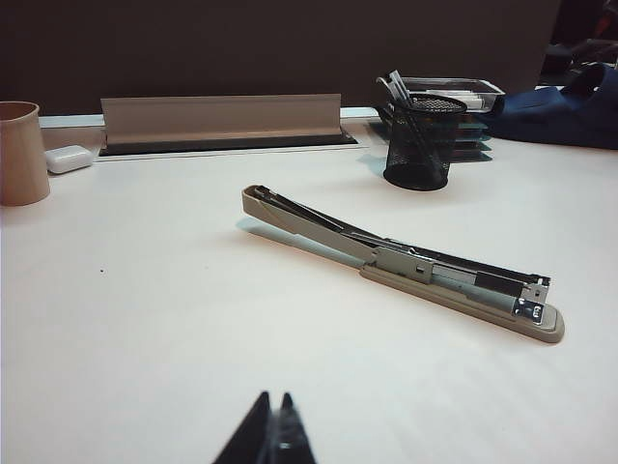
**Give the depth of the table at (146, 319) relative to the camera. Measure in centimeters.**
Roughly 32.7 centimeters

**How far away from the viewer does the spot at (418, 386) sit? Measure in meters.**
Roughly 0.284 meters

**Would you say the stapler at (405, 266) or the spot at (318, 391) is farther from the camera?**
The stapler at (405, 266)

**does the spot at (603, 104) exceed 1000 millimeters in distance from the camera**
Nope

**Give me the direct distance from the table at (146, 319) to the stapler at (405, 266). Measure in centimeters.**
Roughly 20.8 centimeters

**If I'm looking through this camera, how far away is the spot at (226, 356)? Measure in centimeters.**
Roughly 30.0 centimeters

